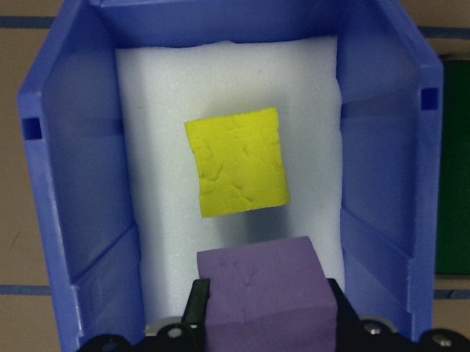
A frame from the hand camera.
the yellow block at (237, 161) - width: 5.3 cm
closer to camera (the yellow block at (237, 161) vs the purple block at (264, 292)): the purple block
